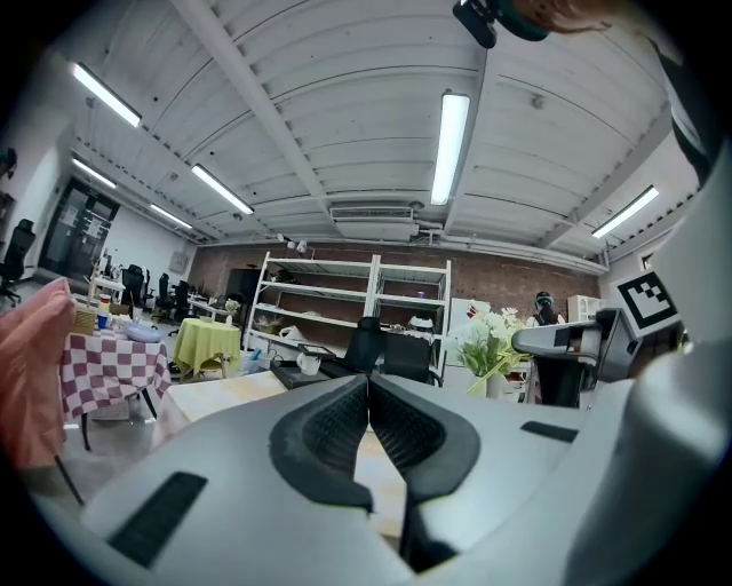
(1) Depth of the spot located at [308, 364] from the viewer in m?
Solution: 0.58 m
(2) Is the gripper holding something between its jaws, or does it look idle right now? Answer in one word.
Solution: Idle
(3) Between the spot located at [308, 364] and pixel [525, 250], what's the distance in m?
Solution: 3.30 m
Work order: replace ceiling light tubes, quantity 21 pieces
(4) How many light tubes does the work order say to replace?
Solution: The work order says to replace 21 light tubes.
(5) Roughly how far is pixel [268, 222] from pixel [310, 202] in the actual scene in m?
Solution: 1.48 m
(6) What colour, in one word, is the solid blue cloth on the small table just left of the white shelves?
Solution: Green
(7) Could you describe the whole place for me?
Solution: This is a large indoor workspace with a white ribbed ceiling, long bright lights and a brick wall at the back. White shelving stands in the middle, with cloth-covered tables and office chairs to the left and a bunch of flowers to the right. A gripper with dark textured pads fills the foreground.
